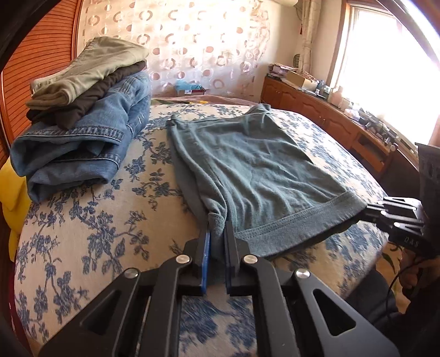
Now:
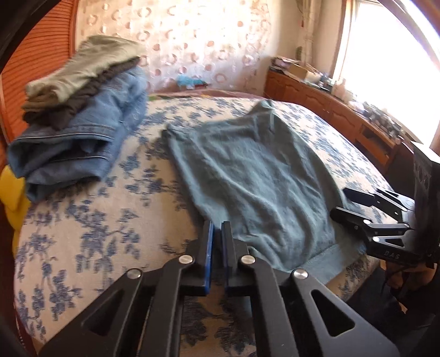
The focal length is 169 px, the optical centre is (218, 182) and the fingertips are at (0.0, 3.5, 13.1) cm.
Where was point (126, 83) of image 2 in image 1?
[133, 87]
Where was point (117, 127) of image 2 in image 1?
[125, 130]
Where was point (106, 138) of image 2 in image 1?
[115, 141]
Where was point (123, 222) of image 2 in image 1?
[131, 224]
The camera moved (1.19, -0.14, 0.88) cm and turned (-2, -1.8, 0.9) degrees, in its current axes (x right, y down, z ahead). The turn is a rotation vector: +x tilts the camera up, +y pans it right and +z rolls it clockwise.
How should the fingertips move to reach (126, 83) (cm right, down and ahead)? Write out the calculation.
In image 1: (133, 87)
Lens distortion: too large to triangulate
Estimated depth ~ 18.2 cm
Right of the camera ~ -12.9 cm
Down from the camera ~ -13.9 cm
From the fingertips = (right, down, depth) - fingertips = (-12.9, -13.9, 18.2) - (0.0, 3.5, 13.1) = (-12.9, -17.4, 5.1) cm
Would closing now pinch that exact spot? no
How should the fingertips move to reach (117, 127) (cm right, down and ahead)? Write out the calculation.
In image 1: (125, 130)
Lens distortion: too large to triangulate
Estimated depth ~ 16.6 cm
Right of the camera ~ -12.0 cm
Down from the camera ~ -6.6 cm
From the fingertips = (right, down, depth) - fingertips = (-12.0, -6.6, 16.6) - (0.0, 3.5, 13.1) = (-12.0, -10.1, 3.5) cm
Would closing now pinch that exact spot? no
